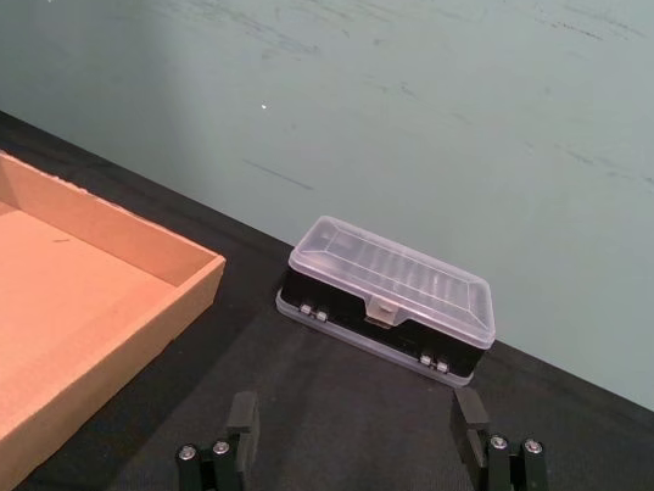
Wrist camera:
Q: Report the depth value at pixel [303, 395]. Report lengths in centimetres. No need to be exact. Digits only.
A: 30
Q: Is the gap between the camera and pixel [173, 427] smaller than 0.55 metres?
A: yes
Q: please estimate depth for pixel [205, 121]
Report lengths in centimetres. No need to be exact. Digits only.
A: 74
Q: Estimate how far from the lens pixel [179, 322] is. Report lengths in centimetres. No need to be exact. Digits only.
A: 29
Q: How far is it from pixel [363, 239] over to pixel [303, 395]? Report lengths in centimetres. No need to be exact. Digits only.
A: 15
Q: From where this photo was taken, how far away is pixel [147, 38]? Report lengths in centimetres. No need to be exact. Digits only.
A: 72
